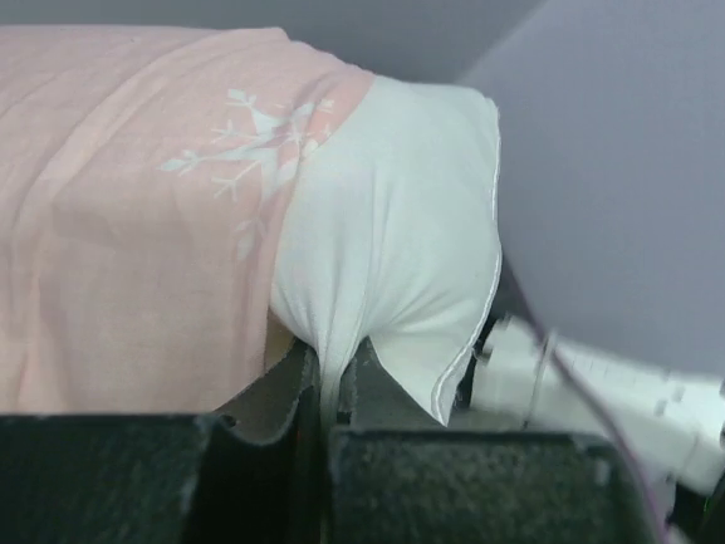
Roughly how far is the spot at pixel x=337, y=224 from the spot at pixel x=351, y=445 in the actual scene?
about 0.097 m
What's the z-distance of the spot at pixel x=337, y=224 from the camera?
about 0.127 m
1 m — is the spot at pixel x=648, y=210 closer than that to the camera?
yes
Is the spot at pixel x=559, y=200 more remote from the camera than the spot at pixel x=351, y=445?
yes
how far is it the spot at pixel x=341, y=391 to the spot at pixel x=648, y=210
about 0.750 m
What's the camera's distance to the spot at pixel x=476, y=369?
about 0.399 m
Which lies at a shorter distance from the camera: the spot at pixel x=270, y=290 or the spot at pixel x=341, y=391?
the spot at pixel x=341, y=391
